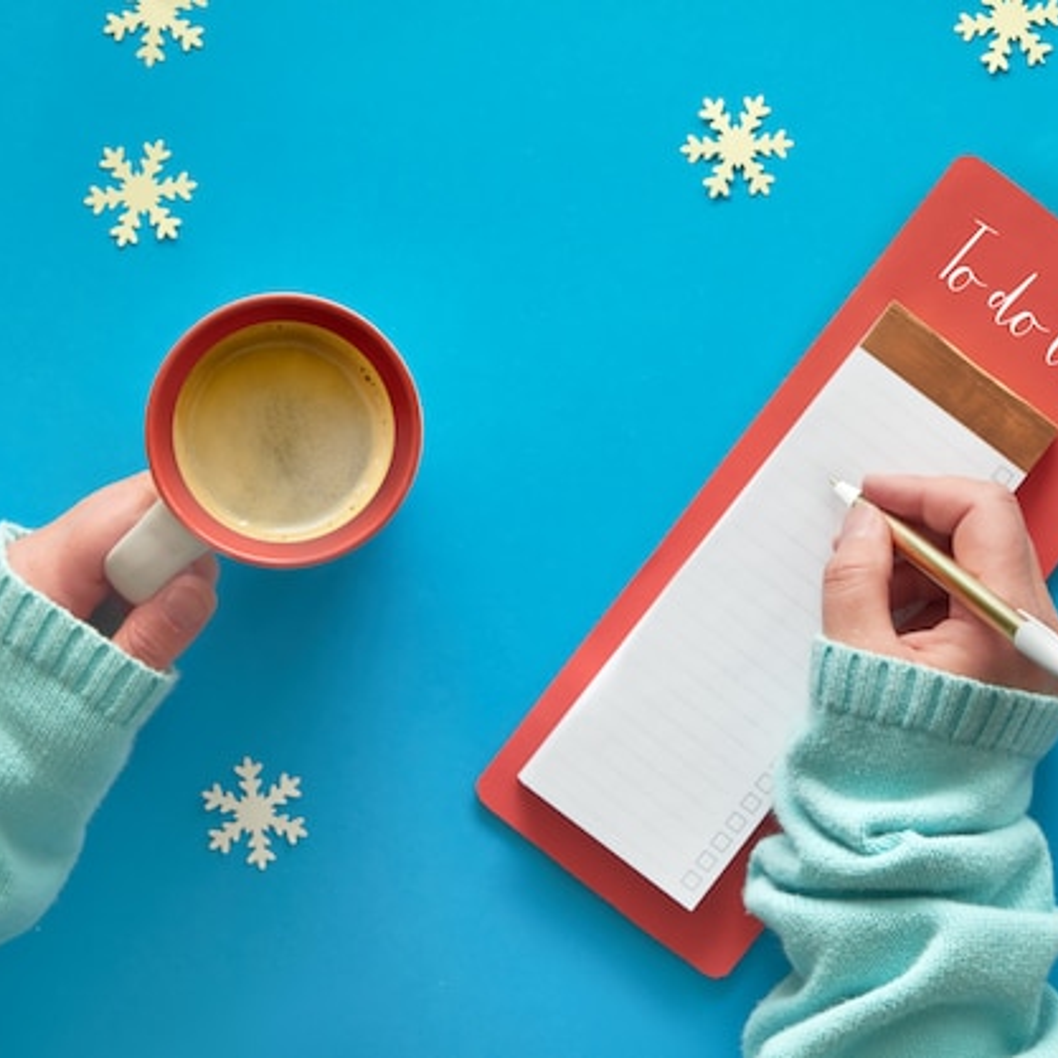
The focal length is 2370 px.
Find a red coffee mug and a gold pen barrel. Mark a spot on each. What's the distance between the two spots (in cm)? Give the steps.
Red coffee mug: at (272, 442), depth: about 80.0 cm
Gold pen barrel: at (955, 577), depth: about 79.9 cm
Gap across the image: about 23.5 cm
Depth gap = 80.0 - 79.9 = 0.1 cm
Straight-line distance = sqrt(gap across the image^2 + depth gap^2) = sqrt(23.5^2 + 0.1^2) = 23.5 cm
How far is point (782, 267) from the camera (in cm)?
86.6
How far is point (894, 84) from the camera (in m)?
0.865
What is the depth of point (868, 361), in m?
0.855
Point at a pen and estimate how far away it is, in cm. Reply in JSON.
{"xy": [980, 597], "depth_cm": 79.4}
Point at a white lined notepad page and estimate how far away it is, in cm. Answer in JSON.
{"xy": [734, 643], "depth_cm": 85.9}
